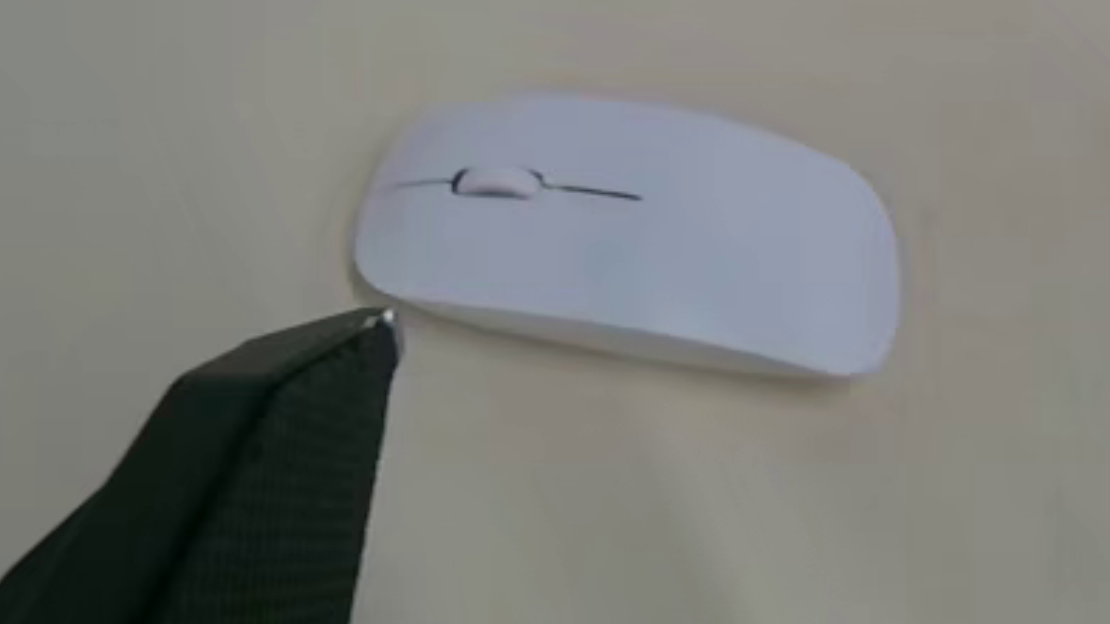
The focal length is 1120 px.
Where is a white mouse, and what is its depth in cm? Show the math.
Position in the image: (603, 224)
Edge pixels: (372, 187), (896, 269)
Size in pixels = sqrt((896 - 372)^2 + (269 - 187)^2) = 530 px
Actual size ≈ 11.1 cm
Depth = focal length * actual size / size in pixels = 1120 * 11.1 / 530 = 23.5 cm
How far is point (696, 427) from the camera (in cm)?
21.4
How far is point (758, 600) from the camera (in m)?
0.192
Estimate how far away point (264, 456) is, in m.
0.071
